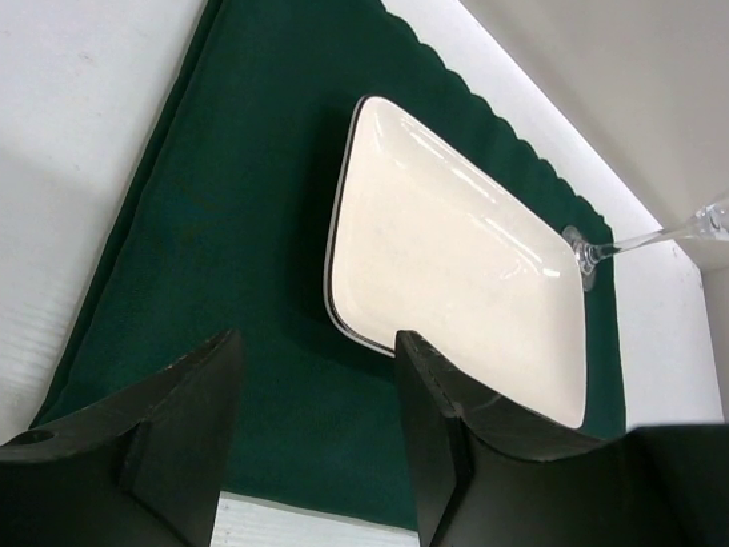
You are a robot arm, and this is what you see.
Query: Distance of the spot at (461, 227) relative to the spot at (480, 464), in mm?
Result: 308 mm
Query: dist the spot at (400, 280) to the spot at (200, 359), in mm?
Result: 205 mm
Query: In three-dimensional space, how far apart are the spot at (661, 312) and the spot at (660, 279), in mm?
Result: 53 mm
